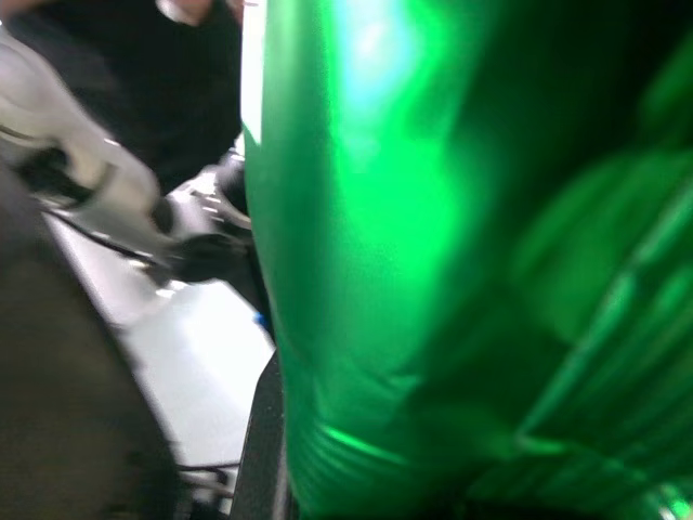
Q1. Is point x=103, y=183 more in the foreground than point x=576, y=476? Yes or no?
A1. No.

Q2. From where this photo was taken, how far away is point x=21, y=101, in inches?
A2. The distance between the lens and point x=21, y=101 is 9.7 inches.

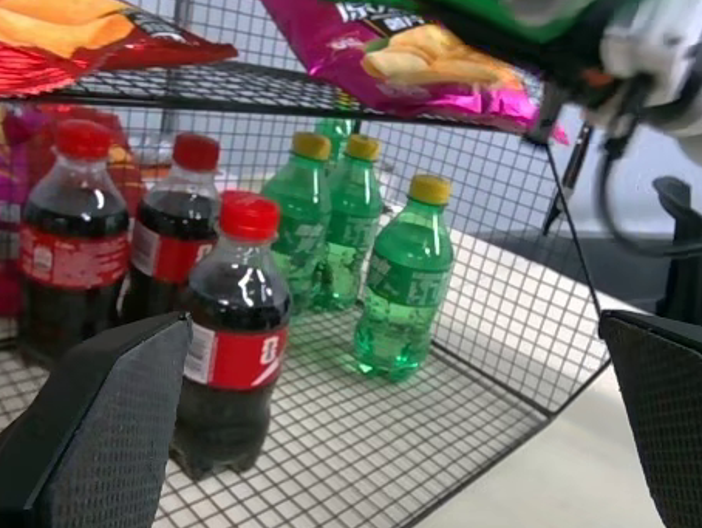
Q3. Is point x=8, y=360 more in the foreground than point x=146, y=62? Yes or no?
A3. No.

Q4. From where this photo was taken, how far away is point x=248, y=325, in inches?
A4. The distance between the lens and point x=248, y=325 is 11.8 inches.

